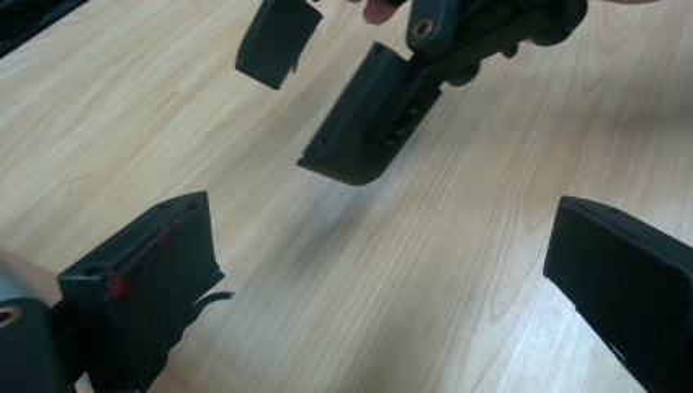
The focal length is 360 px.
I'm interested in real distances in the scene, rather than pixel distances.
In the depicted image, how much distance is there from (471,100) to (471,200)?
0.085 metres

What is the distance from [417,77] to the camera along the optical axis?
0.097 m

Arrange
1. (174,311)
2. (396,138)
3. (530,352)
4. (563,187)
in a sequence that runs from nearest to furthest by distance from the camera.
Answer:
(174,311)
(396,138)
(530,352)
(563,187)

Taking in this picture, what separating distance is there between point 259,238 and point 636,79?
0.965 ft

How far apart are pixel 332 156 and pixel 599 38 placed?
304 mm

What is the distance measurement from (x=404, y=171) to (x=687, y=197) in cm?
16.8

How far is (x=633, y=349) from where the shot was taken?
0.071m

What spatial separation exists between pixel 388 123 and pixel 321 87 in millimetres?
195

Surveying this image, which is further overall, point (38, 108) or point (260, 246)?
point (38, 108)

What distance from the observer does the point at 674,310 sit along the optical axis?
0.204ft

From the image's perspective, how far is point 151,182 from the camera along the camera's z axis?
24.4 centimetres

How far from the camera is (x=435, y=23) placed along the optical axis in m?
0.092

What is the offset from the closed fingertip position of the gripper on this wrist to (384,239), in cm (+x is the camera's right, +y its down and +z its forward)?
(1.3, 1.9, 9.8)

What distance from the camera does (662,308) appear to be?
0.211ft

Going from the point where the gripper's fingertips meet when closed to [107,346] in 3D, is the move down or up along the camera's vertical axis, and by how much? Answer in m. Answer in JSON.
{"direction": "down", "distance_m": 0.018}

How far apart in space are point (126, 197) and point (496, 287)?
241 mm

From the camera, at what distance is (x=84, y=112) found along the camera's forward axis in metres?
0.286

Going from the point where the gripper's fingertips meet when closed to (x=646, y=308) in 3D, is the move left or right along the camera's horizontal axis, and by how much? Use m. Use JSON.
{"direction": "right", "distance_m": 0.047}

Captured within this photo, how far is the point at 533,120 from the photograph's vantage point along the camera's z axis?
247 millimetres

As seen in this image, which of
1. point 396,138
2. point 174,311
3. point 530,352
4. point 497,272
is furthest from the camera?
point 497,272

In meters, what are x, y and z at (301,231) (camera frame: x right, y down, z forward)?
(-0.026, 0.022, 0.217)

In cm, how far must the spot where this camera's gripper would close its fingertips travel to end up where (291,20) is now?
10.1

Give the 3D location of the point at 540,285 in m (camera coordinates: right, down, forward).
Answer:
(0.106, 0.048, 0.190)

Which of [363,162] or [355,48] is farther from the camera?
[355,48]

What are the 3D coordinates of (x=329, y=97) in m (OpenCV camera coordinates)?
(-0.012, -0.076, 0.272)

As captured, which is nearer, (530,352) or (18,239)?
(530,352)

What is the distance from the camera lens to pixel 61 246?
0.225m
